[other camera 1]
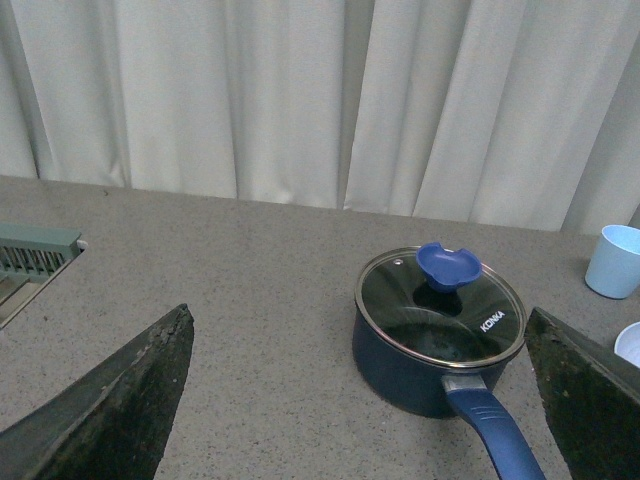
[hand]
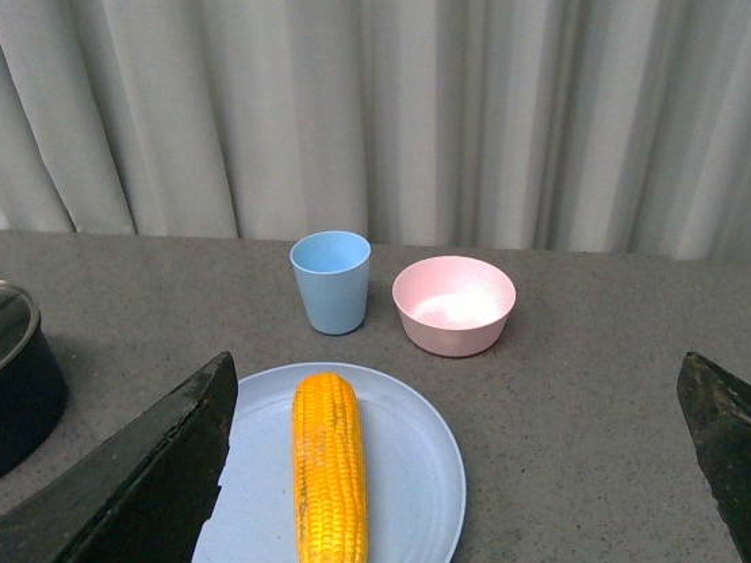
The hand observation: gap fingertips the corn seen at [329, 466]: 276 mm
